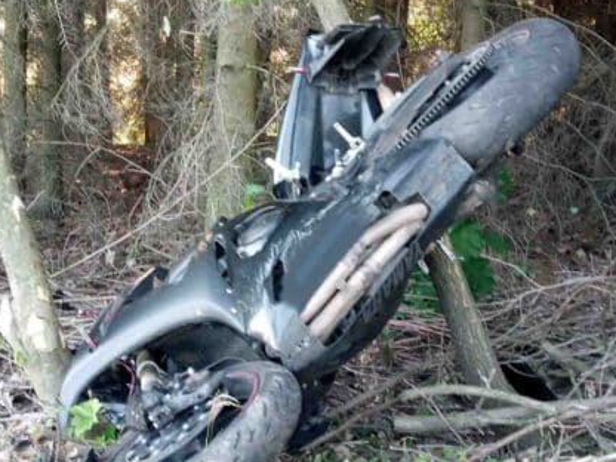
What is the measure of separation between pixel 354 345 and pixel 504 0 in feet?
18.7

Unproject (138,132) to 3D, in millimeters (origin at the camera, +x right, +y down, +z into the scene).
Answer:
(-1929, -1119, 8618)

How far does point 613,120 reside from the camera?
792cm

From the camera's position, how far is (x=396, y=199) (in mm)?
2944

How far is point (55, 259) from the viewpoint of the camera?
7298 mm

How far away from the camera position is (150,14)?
22.5ft

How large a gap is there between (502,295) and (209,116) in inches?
104

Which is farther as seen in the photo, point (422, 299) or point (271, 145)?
point (271, 145)

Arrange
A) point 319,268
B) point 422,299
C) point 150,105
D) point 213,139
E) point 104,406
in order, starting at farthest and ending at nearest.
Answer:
point 150,105, point 213,139, point 422,299, point 104,406, point 319,268

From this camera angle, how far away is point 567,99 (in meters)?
7.92

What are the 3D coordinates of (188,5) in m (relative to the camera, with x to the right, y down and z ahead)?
(-1.03, -1.95, 6.58)

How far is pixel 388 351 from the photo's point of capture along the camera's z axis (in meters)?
4.29

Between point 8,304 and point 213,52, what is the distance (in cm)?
428

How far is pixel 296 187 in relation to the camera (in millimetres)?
3568

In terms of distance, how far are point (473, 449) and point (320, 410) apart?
2.18ft

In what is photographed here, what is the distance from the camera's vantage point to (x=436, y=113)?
10.3 ft

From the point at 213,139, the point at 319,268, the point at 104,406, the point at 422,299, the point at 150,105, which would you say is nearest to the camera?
the point at 319,268

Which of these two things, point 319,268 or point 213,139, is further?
point 213,139

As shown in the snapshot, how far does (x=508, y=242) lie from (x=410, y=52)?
2.38m

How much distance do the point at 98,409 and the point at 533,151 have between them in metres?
5.98

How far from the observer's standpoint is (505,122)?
3.04 m

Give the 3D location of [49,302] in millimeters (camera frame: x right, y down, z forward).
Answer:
(-1259, 350, 3668)

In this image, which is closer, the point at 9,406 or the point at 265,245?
the point at 265,245
